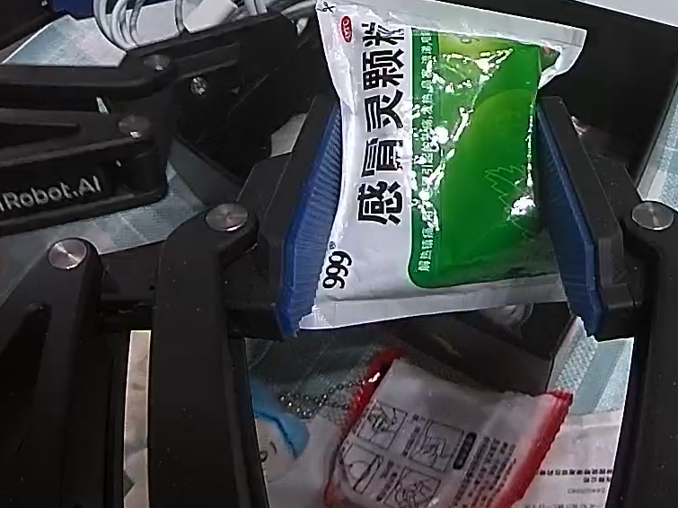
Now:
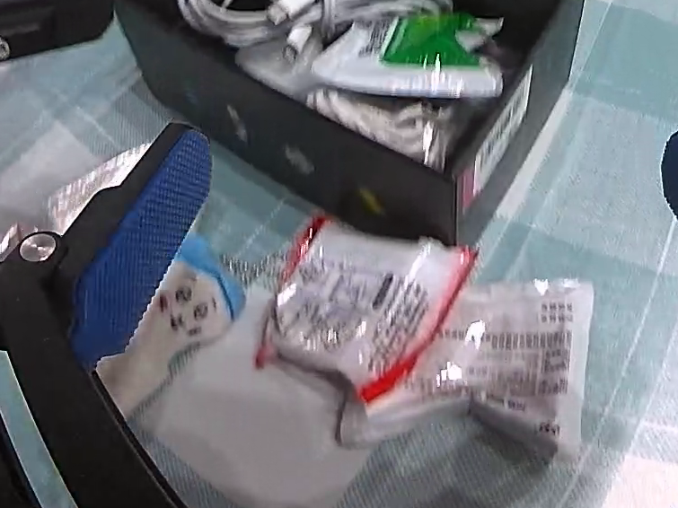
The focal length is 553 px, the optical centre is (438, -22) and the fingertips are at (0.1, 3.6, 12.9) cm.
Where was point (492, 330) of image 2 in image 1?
[582, 465]
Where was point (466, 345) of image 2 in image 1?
[554, 482]
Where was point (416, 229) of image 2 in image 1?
[502, 382]
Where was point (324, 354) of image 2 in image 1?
out of view
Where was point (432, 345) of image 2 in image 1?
[520, 498]
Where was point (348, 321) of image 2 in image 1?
[427, 482]
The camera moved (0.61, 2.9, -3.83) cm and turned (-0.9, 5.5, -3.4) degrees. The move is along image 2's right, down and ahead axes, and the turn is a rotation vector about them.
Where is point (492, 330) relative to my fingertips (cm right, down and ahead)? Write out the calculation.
Same point in image 1: (582, 465)
Lens distortion: too large to triangulate
Depth by eye: about 15.6 cm
Right of the camera: about 1.8 cm
Down from the camera: about 11.7 cm
From the fingertips = (right, down, depth) - fingertips = (1.8, 11.7, 15.6) - (0.1, 3.6, 12.9) = (1.7, 8.1, 2.7) cm
Between the fingers? no
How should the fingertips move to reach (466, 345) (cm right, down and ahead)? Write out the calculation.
Same point in image 1: (554, 482)
Lens distortion: too large to triangulate
Depth by eye: about 15.1 cm
Right of the camera: about 0.9 cm
Down from the camera: about 11.9 cm
From the fingertips = (right, down, depth) - fingertips = (0.9, 11.9, 15.1) - (0.1, 3.6, 12.9) = (0.8, 8.3, 2.2) cm
Between the fingers? no
